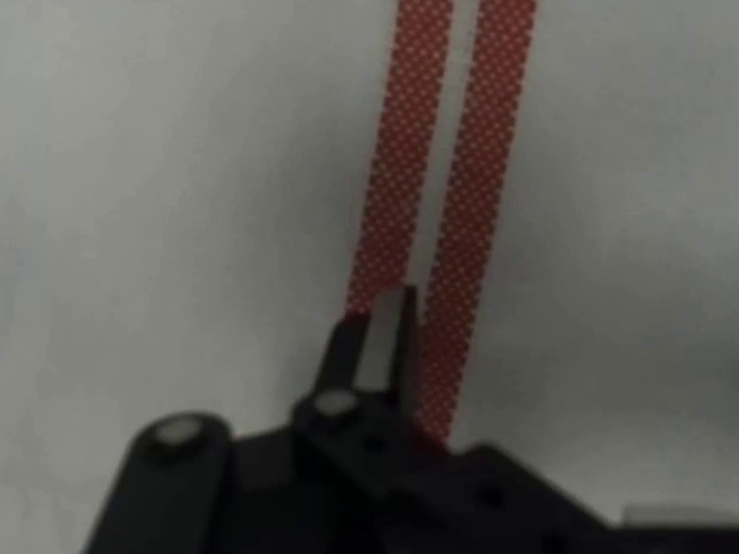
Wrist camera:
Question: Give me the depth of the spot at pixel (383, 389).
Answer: About 12.1 cm.

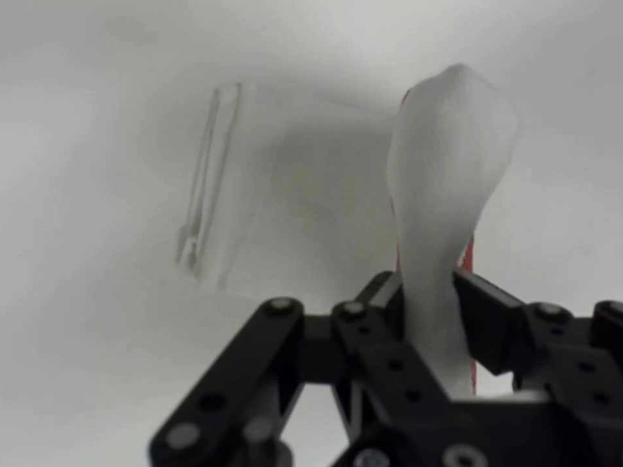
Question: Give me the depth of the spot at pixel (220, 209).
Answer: About 33.9 cm.

